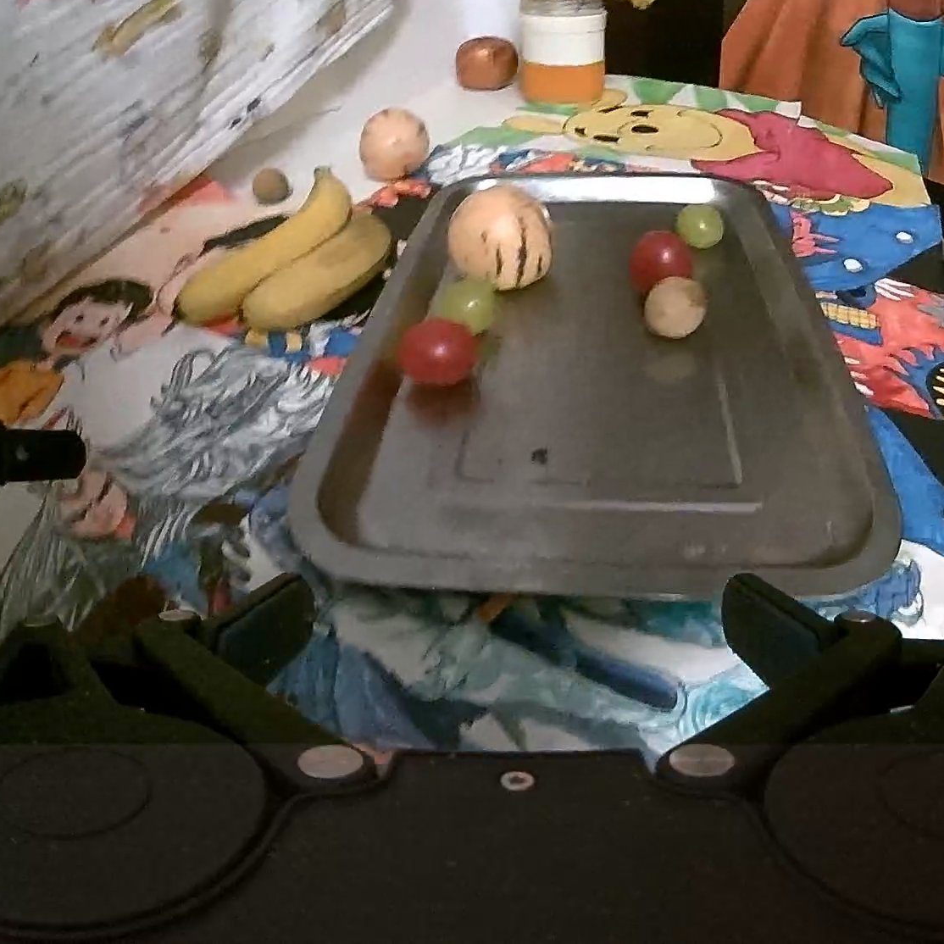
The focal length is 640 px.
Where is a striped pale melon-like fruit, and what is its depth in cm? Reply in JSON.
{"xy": [501, 236], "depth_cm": 28.7}
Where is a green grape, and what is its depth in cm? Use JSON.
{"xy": [467, 302], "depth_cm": 27.6}
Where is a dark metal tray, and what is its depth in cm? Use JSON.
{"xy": [595, 452], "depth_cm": 23.1}
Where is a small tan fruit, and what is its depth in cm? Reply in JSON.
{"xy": [674, 306], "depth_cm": 26.3}
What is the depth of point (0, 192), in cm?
25.5
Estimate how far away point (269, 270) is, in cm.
30.5
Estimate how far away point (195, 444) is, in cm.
24.0
